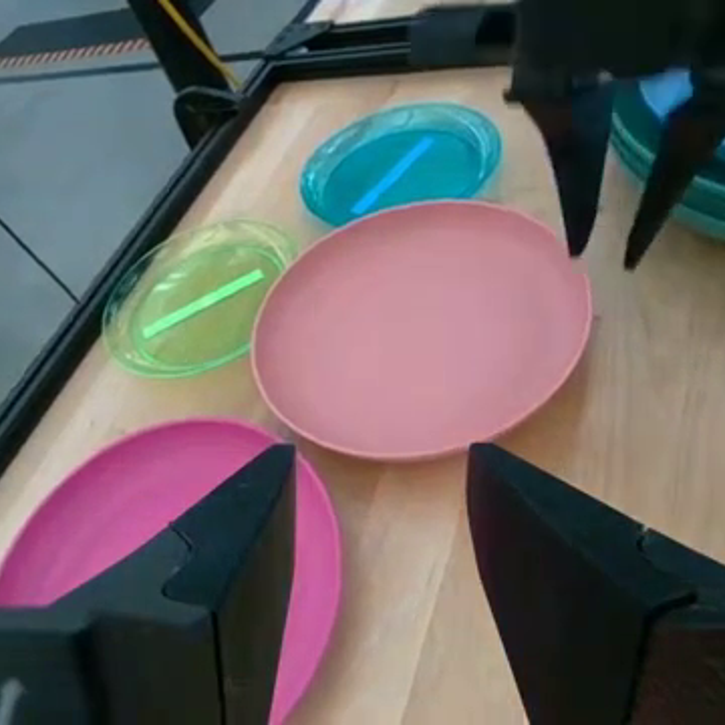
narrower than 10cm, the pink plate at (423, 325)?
No.
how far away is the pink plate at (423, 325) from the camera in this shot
0.407m.
